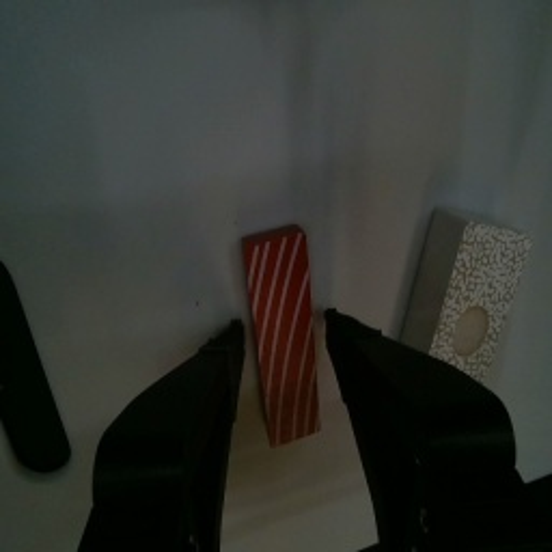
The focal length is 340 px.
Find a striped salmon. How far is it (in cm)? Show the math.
Location: (279, 333)
Edges: (254, 339), (312, 332)
Size in the image = sqrt((312 - 254)^2 + (339 - 332)^2) = 58 px
Real size: about 2.4 cm
Depth = focal length * real size / size in the image = 340 * 2.4 / 58 = 14.1 cm
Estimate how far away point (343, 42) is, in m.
0.122
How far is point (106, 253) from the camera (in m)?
0.127
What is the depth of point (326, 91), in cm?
12.6
